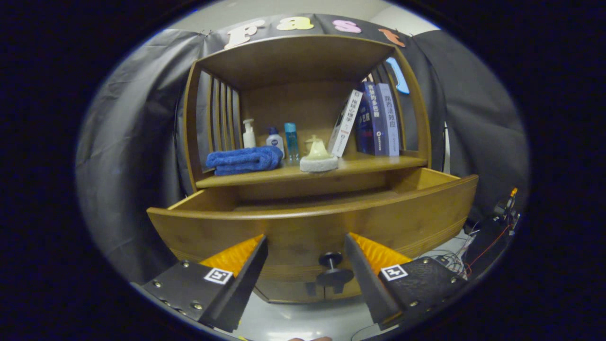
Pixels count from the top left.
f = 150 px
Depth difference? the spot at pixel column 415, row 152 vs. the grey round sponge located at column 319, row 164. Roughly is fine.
around 5cm

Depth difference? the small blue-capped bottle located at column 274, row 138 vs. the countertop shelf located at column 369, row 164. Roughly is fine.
around 23cm

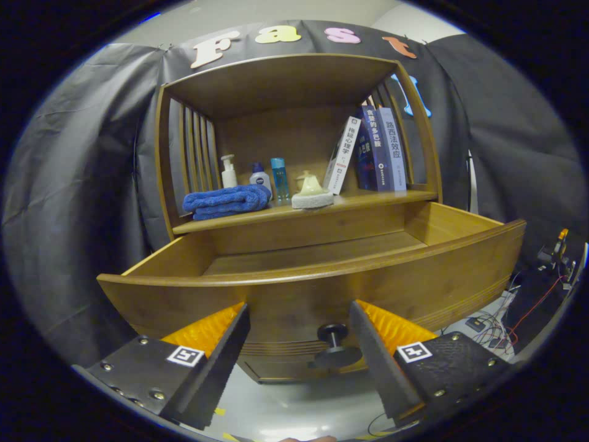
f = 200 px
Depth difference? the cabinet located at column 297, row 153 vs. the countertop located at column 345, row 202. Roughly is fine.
around 29cm

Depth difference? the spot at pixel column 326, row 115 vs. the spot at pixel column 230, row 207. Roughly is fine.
around 23cm

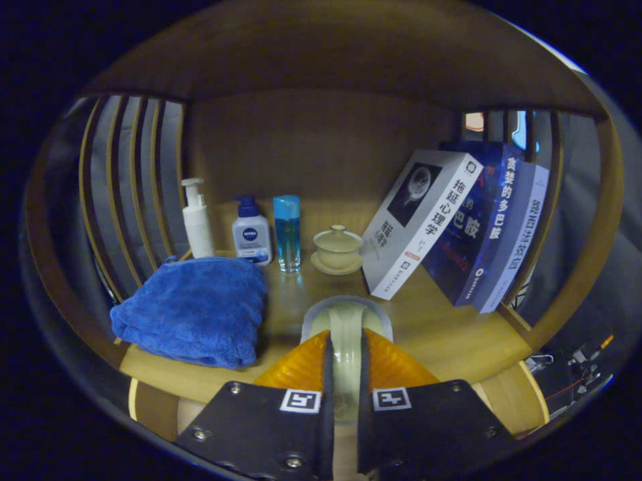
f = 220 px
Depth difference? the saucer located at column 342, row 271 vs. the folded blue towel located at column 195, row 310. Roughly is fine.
around 15cm

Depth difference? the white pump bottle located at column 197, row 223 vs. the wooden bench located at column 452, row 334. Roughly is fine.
around 10cm

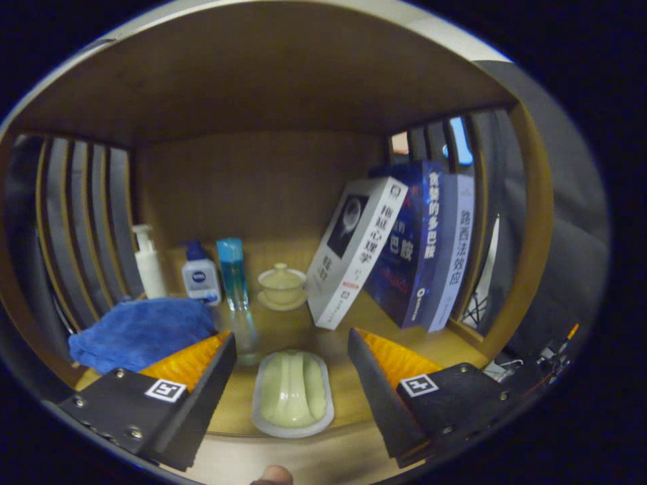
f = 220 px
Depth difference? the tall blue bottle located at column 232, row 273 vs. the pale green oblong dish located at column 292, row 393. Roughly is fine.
around 19cm

